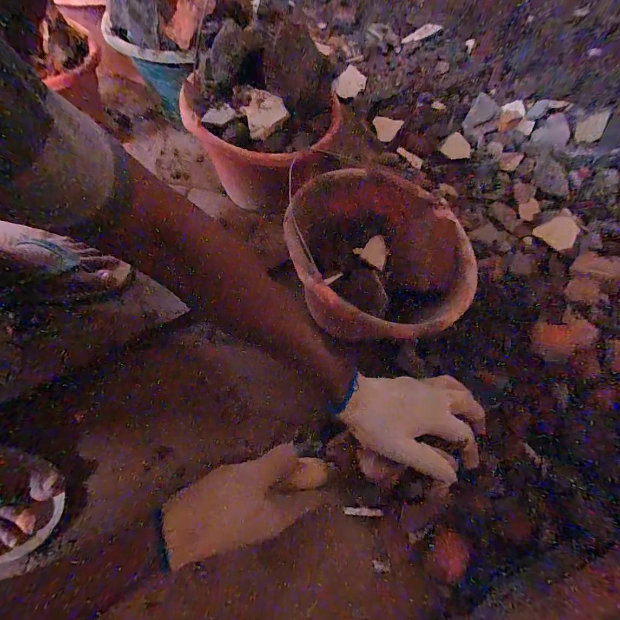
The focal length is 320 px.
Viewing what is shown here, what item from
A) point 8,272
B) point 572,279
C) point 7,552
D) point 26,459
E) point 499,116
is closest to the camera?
point 7,552

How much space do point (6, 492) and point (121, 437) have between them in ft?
0.394

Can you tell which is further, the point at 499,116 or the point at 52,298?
the point at 499,116

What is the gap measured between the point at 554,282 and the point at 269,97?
484 millimetres

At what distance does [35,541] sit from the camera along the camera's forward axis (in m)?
0.368

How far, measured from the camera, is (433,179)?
0.621 metres

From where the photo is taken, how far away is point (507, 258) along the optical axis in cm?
49.7

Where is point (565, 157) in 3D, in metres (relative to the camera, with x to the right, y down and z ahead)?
(0.501, -0.298, 0.636)

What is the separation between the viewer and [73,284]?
469 millimetres

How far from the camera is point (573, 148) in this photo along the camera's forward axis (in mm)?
652

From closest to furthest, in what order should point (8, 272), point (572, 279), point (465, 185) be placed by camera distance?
point (8, 272), point (572, 279), point (465, 185)

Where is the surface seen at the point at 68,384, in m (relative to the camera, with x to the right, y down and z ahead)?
(-0.336, 0.104, 0.452)

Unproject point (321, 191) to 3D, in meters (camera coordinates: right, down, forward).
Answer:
(0.016, -0.174, 0.476)

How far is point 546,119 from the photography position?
686 mm

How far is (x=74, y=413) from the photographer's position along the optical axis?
1.449 ft

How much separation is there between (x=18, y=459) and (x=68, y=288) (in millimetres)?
224

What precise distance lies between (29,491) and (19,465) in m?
0.035

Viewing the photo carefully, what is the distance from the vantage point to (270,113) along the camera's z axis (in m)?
0.440

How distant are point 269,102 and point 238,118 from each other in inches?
1.86

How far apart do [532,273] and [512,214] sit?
128 millimetres

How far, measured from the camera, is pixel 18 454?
15.61 inches

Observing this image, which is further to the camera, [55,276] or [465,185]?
[465,185]

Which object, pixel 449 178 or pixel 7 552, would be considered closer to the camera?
pixel 7 552
